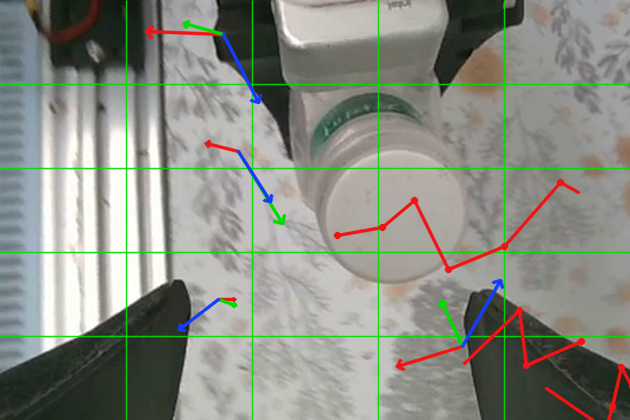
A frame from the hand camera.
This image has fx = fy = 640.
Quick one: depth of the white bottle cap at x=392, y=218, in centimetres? 16.5
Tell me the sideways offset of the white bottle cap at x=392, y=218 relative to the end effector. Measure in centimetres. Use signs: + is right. 1.7
